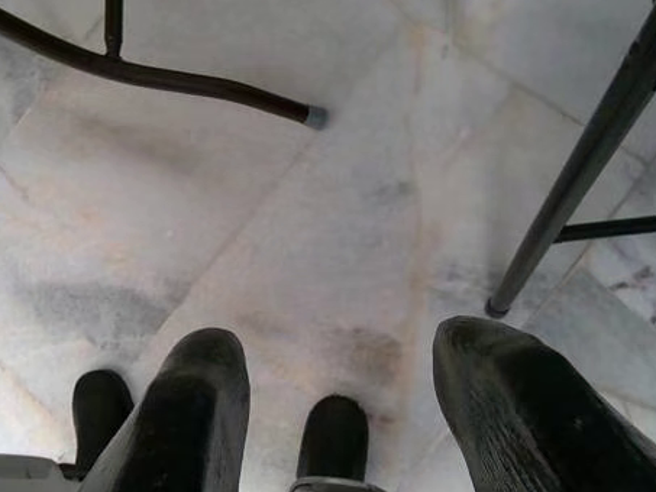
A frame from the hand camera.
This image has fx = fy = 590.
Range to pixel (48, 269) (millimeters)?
679 millimetres
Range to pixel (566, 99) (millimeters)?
690 millimetres
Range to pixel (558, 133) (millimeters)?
684 millimetres
